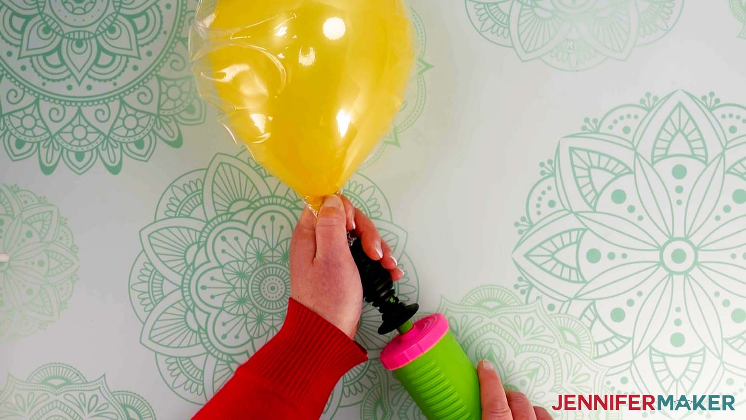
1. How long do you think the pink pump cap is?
71 millimetres.
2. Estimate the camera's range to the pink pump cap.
656 millimetres.
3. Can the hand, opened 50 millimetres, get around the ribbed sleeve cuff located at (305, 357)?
No.
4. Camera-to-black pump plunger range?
670 millimetres.
